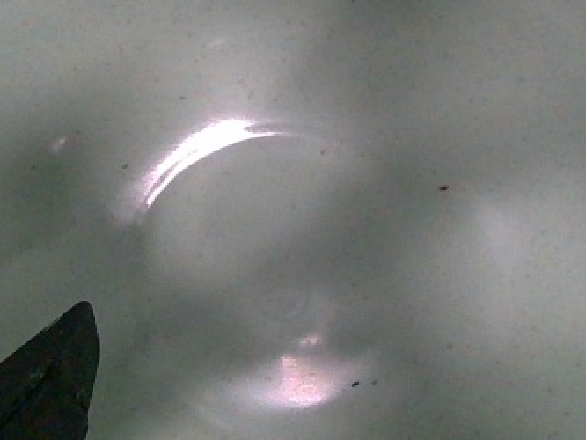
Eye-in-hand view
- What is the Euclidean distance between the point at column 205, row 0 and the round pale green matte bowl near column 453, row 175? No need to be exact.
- 49 mm
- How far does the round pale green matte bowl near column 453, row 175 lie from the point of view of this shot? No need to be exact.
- 116 mm
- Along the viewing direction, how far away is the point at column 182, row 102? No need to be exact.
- 117 mm
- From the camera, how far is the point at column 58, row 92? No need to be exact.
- 110 mm
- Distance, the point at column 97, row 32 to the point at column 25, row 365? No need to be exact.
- 50 mm
